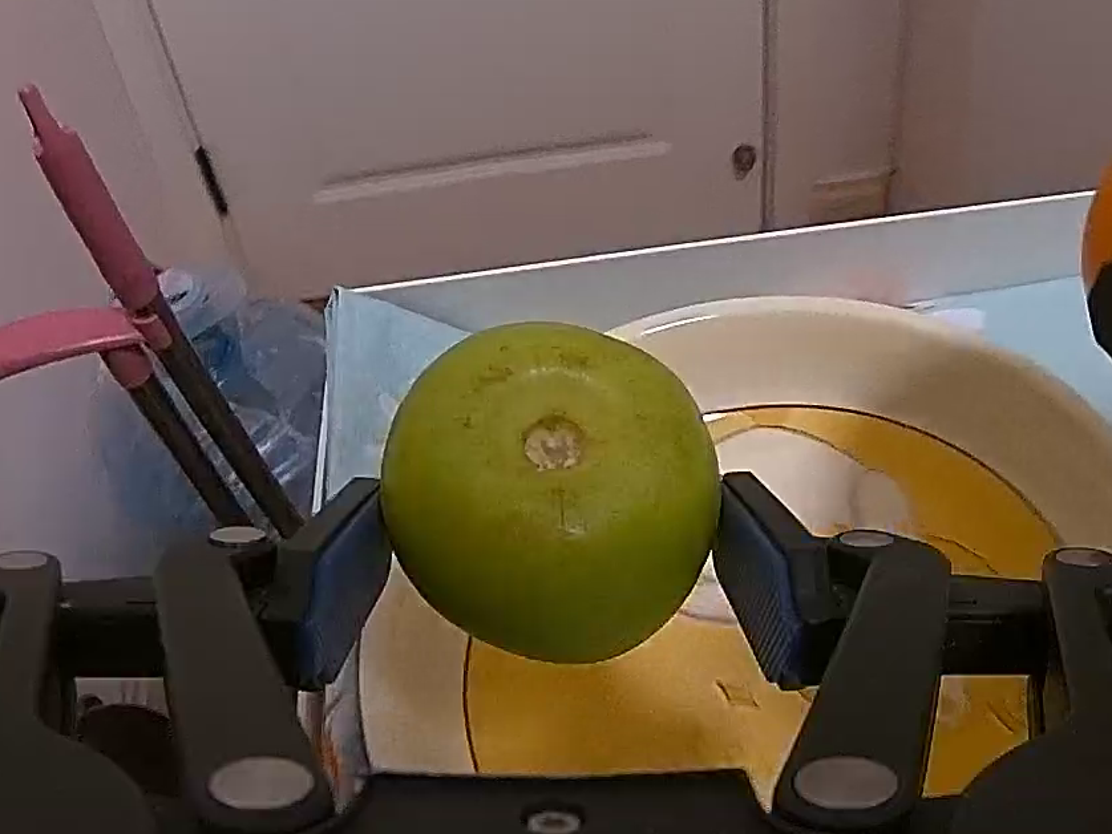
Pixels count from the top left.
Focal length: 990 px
Which way must the green citrus fruit at [549, 465] move to reach the cream ceramic dish at [881, 417], left or right?
Answer: right
Would the robot find the green citrus fruit at [549, 465] narrow enough for its fingers, which open to 8.6 cm?
Answer: yes
If the green citrus fruit at [549, 465] stays put, does the cream ceramic dish at [881, 417] need a nudge closer to the camera or farther from the camera to meet it?
Answer: closer
